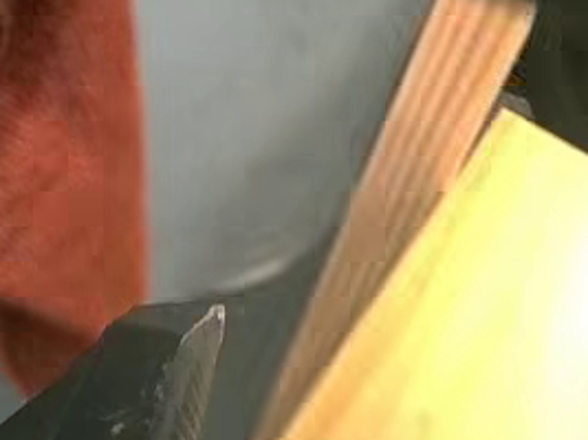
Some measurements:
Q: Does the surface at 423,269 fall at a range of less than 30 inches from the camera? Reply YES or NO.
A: YES
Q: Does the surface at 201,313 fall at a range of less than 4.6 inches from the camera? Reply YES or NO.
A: YES
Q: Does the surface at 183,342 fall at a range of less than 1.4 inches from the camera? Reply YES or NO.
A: NO
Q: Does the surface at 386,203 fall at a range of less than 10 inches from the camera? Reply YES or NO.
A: NO
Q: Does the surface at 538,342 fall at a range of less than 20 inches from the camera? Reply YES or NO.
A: YES
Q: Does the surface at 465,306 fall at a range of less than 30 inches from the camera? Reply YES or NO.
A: YES
